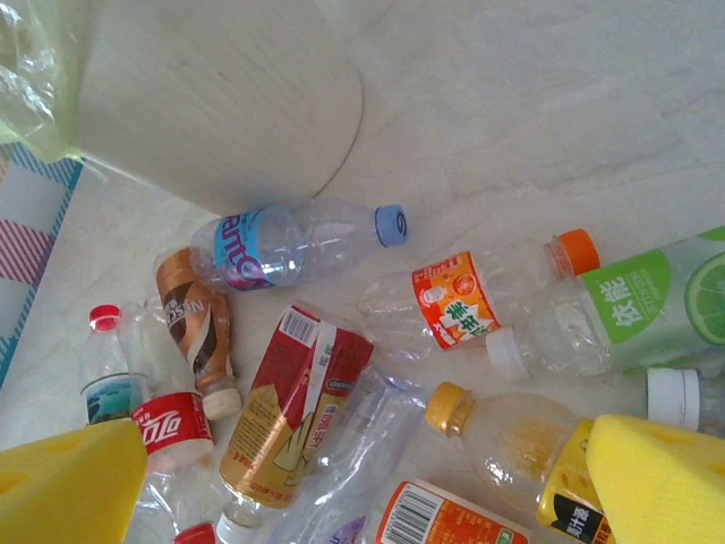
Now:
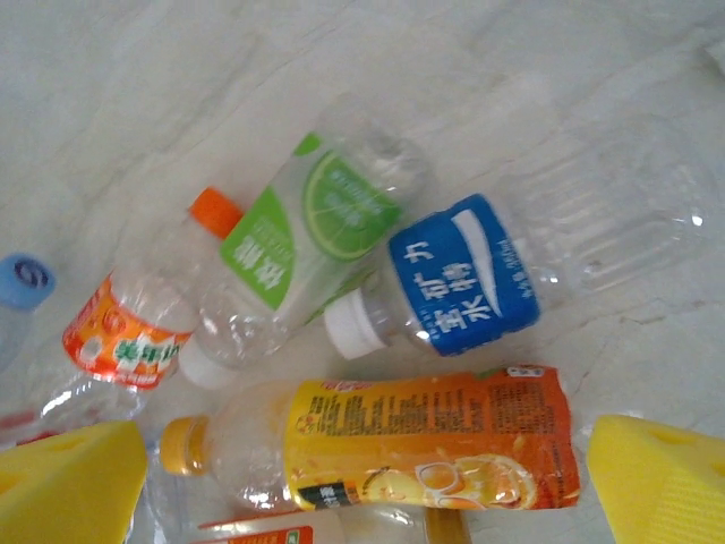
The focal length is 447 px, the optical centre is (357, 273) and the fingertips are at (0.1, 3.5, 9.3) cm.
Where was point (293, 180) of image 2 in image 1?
[692, 255]
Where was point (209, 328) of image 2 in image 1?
[534, 329]
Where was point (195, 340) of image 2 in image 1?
[512, 333]
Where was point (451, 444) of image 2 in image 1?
out of view
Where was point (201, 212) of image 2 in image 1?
[568, 243]
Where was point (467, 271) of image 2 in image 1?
out of view
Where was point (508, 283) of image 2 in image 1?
out of view
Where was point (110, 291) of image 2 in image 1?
[471, 263]
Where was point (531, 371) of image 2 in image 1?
out of view
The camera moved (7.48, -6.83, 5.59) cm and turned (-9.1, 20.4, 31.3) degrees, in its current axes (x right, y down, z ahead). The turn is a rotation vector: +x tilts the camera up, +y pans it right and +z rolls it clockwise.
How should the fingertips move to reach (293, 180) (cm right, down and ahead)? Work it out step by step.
In image 1: (692, 255)
Lens distortion: small
With the camera's turn undone = (692, 255) rotated by (9.1, -20.4, -31.3) degrees = (438, 81)
Parallax in x = 438 - 293 = 145 px
Pixels from centre = 438 - 357 = 81 px
Depth = (focal length · move right - pixels from centre · move ahead) / parallax = (447 · 7.48 - 81 · 5.59) / 145 = (3343.56 - 452.79) / 145 = 2890.77 / 145 = 19.9 cm
Right of the camera = (x - centre x) · depth / focal length = (293 - 357) · 19.9 / 447 = -2.8 cm
Down from the camera = (y - centre y) · depth / focal length = (180 - 273) · 19.9 / 447 = -4.1 cm
Offset = (right, down, depth) - fingertips = (-2.8, -4.1, 19.9) - (0.1, 3.5, 9.3) = (-2.9, -7.6, 10.6) cm
If I closed now, would that point be between the fingertips? no
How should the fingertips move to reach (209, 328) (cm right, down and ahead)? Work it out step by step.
In image 1: (534, 329)
Lens distortion: small
With the camera's turn undone = (534, 329) rotated by (9.1, -20.4, -31.3) degrees = (358, 207)
Parallax in x = 358 - 209 = 149 px
Pixels from centre = 358 - 357 = 1 px
Depth = (focal length · move right - pixels from centre · move ahead) / parallax = (447 · 7.48 - 1 · 5.59) / 149 = (3343.56 - 5.59) / 149 = 3337.97 / 149 = 22.4 cm
Right of the camera = (x - centre x) · depth / focal length = (209 - 357) · 22.4 / 447 = -7.4 cm
Down from the camera = (y - centre y) · depth / focal length = (328 - 273) · 22.4 / 447 = 2.8 cm
Offset = (right, down, depth) - fingertips = (-7.4, 2.8, 22.4) - (0.1, 3.5, 9.3) = (-7.5, -0.7, 13.1) cm
If I closed now, would that point be between the fingertips? no
